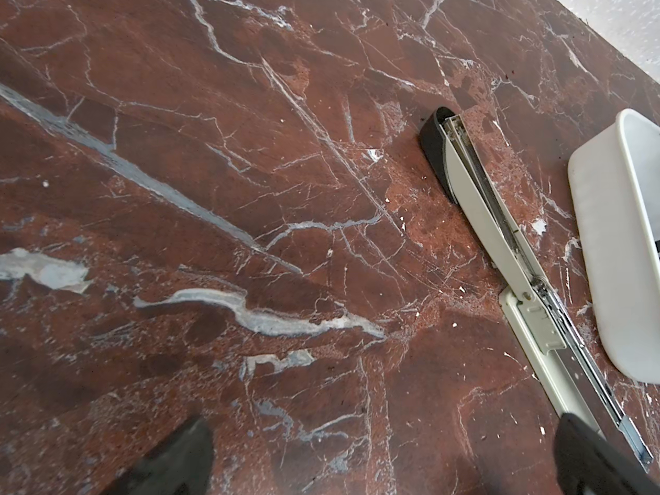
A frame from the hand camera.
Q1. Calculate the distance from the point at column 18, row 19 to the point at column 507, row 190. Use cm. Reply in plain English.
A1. 32.8 cm or so.

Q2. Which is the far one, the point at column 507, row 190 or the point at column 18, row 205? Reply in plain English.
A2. Looks like the point at column 507, row 190.

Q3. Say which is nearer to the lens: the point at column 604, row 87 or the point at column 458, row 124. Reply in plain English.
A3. Should be the point at column 458, row 124.

